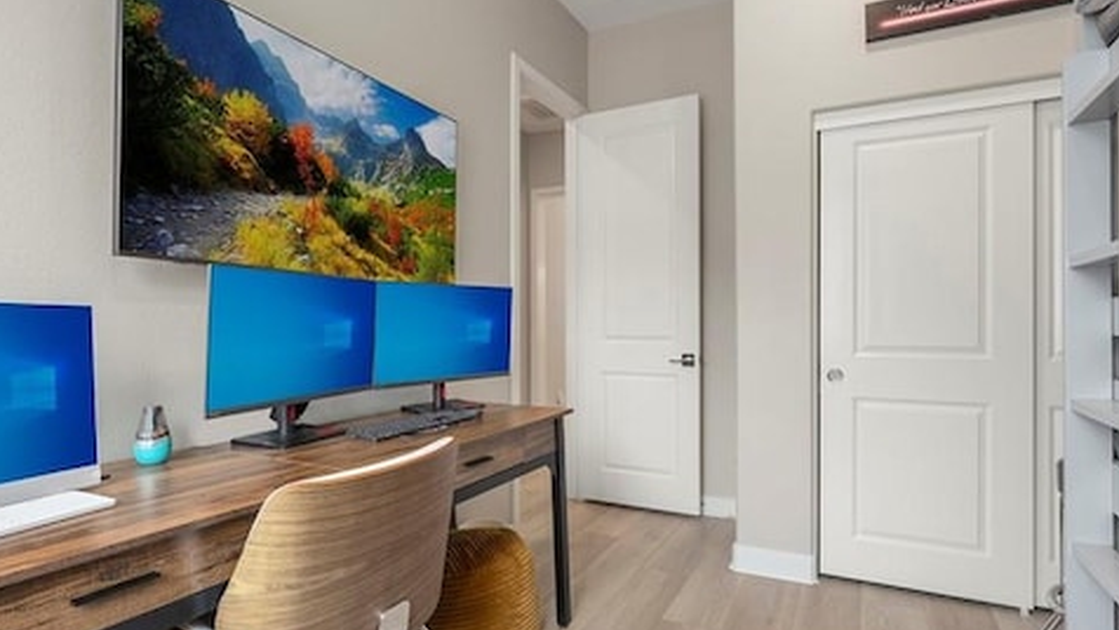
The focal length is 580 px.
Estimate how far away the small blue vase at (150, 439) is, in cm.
135.9
